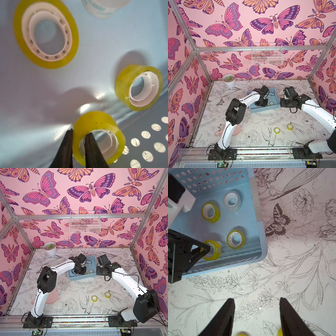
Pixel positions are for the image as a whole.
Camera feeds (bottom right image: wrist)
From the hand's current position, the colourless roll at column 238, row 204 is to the left.
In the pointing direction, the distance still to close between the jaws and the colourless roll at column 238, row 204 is 21.0 centimetres.
